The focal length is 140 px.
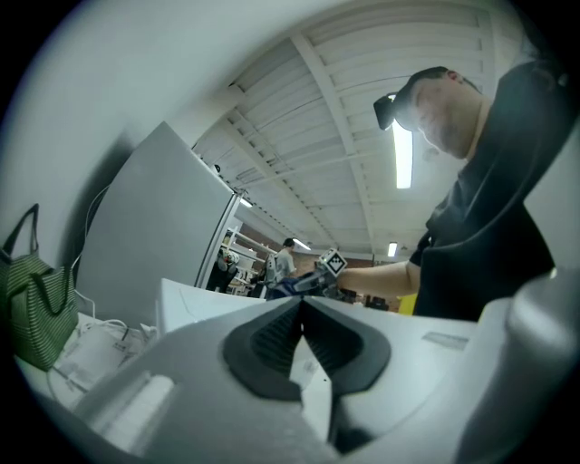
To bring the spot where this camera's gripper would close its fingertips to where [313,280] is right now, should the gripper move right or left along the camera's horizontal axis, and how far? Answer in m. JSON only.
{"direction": "right", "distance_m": 0.051}

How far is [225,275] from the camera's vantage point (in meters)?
1.847

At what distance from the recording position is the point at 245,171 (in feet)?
8.806

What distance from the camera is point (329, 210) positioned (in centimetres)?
320.1

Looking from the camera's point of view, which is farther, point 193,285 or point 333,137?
point 333,137

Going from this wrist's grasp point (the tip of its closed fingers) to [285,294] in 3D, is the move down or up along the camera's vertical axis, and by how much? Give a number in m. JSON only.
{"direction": "down", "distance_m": 0.144}

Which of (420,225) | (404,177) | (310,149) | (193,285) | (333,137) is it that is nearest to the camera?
(193,285)

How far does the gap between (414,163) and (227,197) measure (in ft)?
7.539

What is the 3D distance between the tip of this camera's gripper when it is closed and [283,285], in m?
0.318

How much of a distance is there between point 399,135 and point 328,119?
0.848 m

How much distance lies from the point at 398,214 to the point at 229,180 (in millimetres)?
3982

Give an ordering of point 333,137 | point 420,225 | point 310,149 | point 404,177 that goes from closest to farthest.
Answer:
point 404,177, point 333,137, point 310,149, point 420,225

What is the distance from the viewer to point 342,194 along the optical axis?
2.555m

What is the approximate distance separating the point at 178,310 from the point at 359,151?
2.208 m

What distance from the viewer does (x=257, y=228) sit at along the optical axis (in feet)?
13.462

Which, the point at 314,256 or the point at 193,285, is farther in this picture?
the point at 314,256

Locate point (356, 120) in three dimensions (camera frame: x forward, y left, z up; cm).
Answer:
(125.8, -72.6, 128.0)

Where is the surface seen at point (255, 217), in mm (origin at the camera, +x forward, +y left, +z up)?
(4066, 1179, 370)

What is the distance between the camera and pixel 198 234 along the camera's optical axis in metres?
0.564

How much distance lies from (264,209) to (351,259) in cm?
311.4

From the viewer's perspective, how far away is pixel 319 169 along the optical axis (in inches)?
84.25

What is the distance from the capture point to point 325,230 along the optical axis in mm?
4182

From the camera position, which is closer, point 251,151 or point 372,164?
point 372,164

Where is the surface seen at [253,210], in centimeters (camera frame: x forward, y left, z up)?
(384.3, 117.2, 56.1)

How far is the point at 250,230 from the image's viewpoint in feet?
13.802

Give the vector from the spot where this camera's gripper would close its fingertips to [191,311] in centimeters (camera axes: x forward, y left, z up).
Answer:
(10.4, 21.3, -11.0)

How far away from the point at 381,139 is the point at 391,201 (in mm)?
1351
